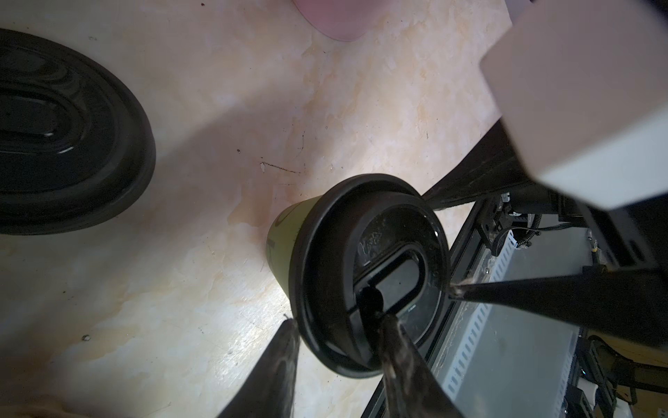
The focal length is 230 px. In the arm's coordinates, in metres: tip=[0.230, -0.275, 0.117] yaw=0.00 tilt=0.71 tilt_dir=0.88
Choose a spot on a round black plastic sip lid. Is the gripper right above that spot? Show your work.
Round black plastic sip lid: pixel (369, 271)
Going straight down, the gripper lands at: (335, 334)
Offset right in the picture ≈ 0.010 m
Offset up in the picture ≈ 0.024 m
Picture right, in the arm's axes = (cos(yaw), sin(yaw)) = (cos(0.00), sin(0.00)) = (1.000, 0.000)
Picture up, in the arm's axes = (-sin(yaw), cos(yaw)) = (0.000, 1.000)
Move = offset right × picture right + offset up × picture up = 0.010 × (1.000, 0.000) + 0.024 × (0.000, 1.000) = (0.010, 0.024) m
Goal = tip + move = (0.230, -0.275) + (0.010, 0.024) = (0.240, -0.251) m
Distance to move = √(0.010² + 0.024²) = 0.026 m
Lined up (within 0.02 m)? 0.026 ≥ 0.02, so no
